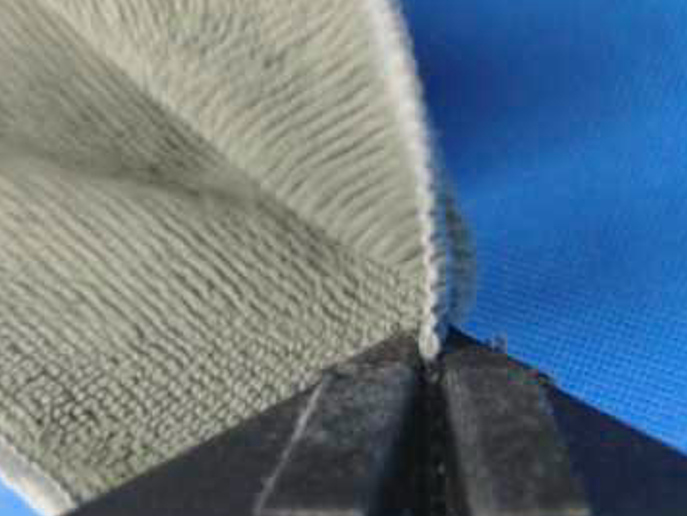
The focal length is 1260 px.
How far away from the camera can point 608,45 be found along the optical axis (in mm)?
215

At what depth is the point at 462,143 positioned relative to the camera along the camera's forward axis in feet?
0.721

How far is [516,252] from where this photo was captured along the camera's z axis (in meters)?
0.219

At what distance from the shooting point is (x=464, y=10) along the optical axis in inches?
8.58

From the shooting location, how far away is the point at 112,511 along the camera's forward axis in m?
0.087

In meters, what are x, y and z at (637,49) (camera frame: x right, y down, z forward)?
(0.050, -0.036, 0.214)

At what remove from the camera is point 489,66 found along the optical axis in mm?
218

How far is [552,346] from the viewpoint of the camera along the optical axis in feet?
0.718

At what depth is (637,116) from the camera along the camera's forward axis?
0.215 metres

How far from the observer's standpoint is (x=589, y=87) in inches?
8.49

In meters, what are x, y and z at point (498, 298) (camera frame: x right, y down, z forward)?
(0.027, 0.007, 0.220)
